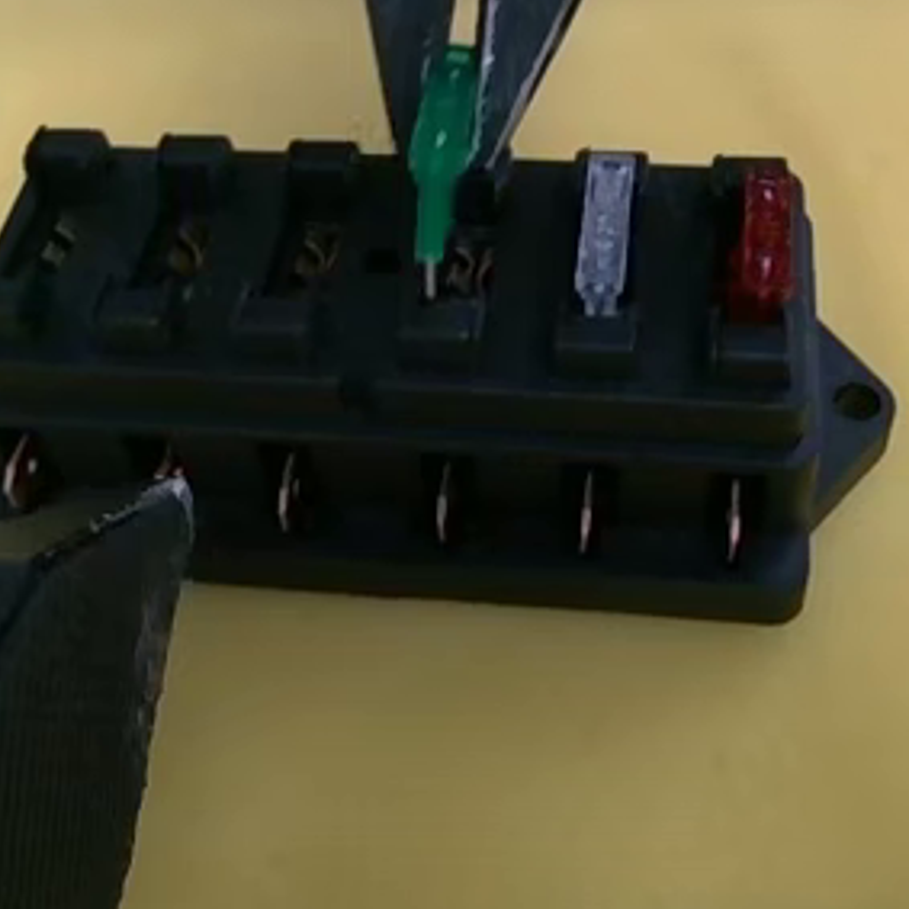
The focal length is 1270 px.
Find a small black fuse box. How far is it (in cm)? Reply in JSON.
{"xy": [415, 387], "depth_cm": 12.2}
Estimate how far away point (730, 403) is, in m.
0.119
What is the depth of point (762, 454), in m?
0.123
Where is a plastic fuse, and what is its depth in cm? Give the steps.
Location: (448, 165)
Edge pixels: (414, 260), (466, 45)
Apparent size = √((466 - 414)² + (260 - 45)²) = 221 px
Real size ≈ 2.2 cm
Depth = focal length · real size / apparent size = 1270 · 2.2 / 221 = 12.6 cm
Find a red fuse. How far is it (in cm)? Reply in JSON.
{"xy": [756, 239], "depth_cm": 12.4}
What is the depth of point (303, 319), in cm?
12.4
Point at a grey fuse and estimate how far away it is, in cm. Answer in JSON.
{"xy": [608, 232], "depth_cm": 12.7}
